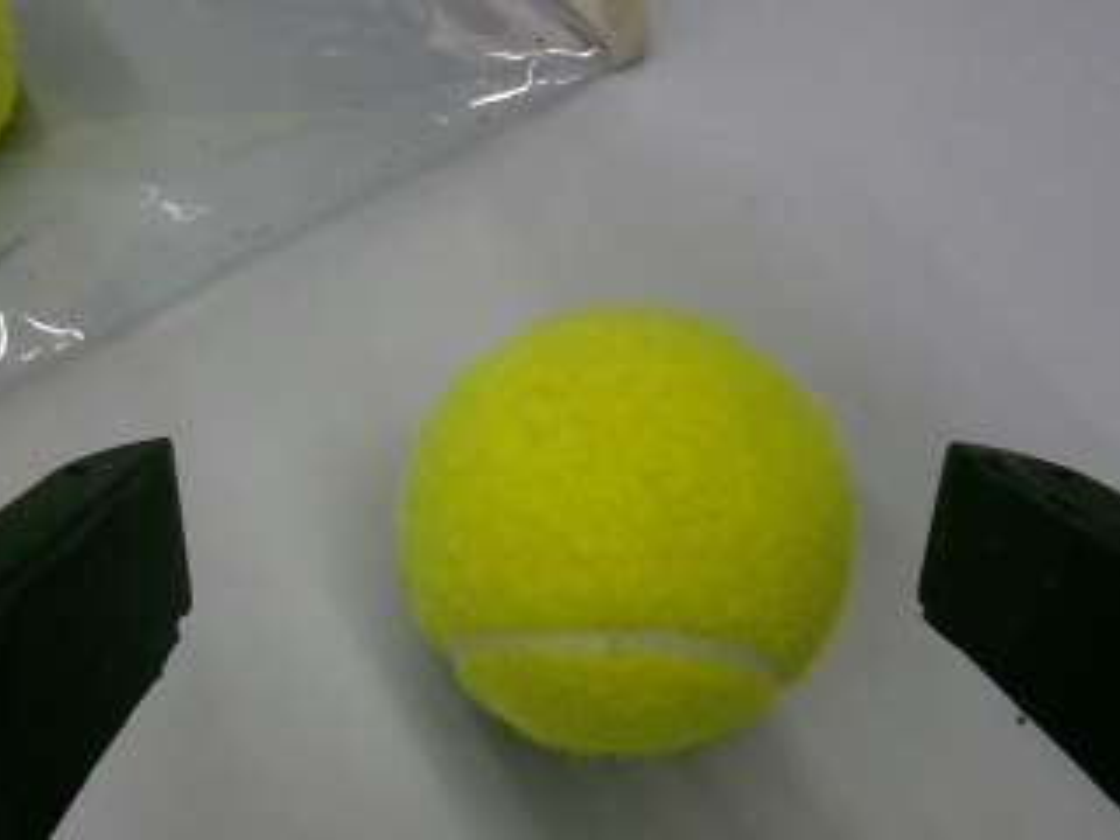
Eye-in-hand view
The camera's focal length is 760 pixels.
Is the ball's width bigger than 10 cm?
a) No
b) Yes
a
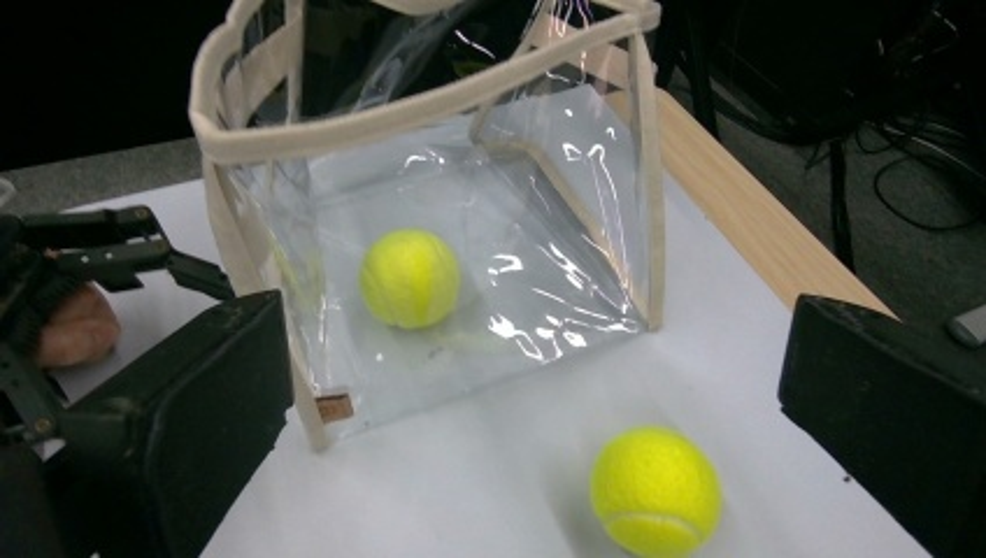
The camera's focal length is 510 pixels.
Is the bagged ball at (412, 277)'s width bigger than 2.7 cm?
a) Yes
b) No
a
